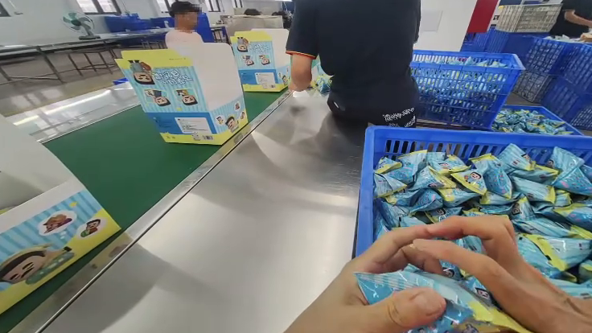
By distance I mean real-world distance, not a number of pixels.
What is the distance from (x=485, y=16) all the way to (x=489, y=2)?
0.168 metres

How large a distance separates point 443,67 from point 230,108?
38.18 inches

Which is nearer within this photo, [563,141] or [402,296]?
[402,296]

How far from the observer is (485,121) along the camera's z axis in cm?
111.5

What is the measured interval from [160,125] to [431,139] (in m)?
0.771

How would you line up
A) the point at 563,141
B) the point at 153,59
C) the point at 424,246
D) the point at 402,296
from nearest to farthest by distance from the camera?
the point at 402,296, the point at 424,246, the point at 563,141, the point at 153,59

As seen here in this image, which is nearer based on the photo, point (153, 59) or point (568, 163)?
point (568, 163)

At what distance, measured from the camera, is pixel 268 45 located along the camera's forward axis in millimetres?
1012

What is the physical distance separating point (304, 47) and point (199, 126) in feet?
1.507

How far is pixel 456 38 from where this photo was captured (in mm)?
1782

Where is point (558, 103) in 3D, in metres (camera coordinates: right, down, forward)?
(2.292, -0.707, 1.896)

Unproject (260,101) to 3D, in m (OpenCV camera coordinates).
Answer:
(-0.183, -0.445, 1.251)

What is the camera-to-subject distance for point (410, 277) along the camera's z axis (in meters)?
0.185

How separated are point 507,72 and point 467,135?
78.8cm

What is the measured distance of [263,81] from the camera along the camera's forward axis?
3.824 ft

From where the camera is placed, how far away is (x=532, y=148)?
49.6 cm

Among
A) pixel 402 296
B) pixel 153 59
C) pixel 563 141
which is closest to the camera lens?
pixel 402 296

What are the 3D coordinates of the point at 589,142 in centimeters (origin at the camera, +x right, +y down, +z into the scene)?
(59.3, -6.1, 45.1)

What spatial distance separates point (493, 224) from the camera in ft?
0.638

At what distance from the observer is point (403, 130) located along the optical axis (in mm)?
534

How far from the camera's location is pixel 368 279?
0.195 meters

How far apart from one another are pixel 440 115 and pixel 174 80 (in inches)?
46.67
